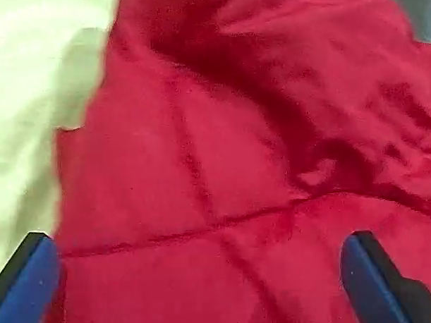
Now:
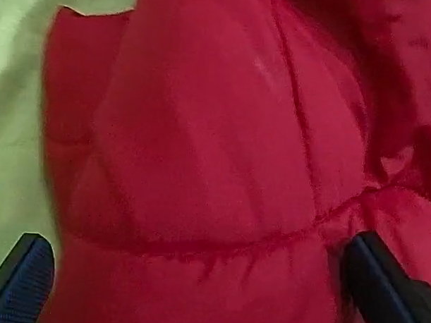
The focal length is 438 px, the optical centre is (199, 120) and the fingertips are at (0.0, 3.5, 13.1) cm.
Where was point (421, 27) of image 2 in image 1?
[298, 60]
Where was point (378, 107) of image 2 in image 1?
[285, 135]
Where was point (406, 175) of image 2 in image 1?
[339, 181]
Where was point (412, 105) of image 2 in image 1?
[311, 126]
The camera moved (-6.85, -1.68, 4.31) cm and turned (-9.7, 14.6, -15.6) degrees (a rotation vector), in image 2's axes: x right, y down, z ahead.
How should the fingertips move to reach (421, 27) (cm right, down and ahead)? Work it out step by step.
Match in image 1: (298, 60)
Lens distortion: too large to triangulate
Estimated depth ≈ 12.4 cm
Right of the camera ≈ 7.0 cm
Down from the camera ≈ -3.0 cm
Offset = (right, down, depth) − fingertips = (7.0, -3.0, 12.4) − (0.0, 3.5, 13.1) = (7.0, -6.5, -0.7) cm
If I closed now, would that point be between the fingertips? no
